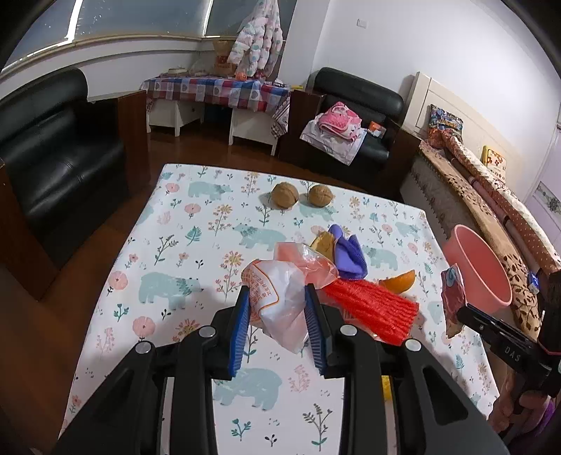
Query: Estimate the camera's range to the crumpled plastic bag at 281,298. Use a full sentence.
Result: The camera is separated from the crumpled plastic bag at 281,298 by 11.4 cm.
Query: Need the closer of the point at 292,331 and the point at 336,331 to the camera. Use a full sentence.
Result: Of the point at 292,331 and the point at 336,331, the shallower in depth is the point at 336,331.
Query: At what distance from the camera does the point at 433,155 appear? Use a full sentence.
Result: Seen from the camera, the point at 433,155 lies at a depth of 106.8 cm.
Query: camera distance: the point at 178,222 less than the point at 323,137? True or false?
Result: true
Query: So how far away from us is the point at 159,148 in this picture? Tell me briefly.
Result: The point at 159,148 sits 140.1 cm from the camera.
Query: dist the crumpled plastic bag at 281,298 to the point at 336,331? Use a full sentence.
Result: The distance from the crumpled plastic bag at 281,298 to the point at 336,331 is 4.3 cm.
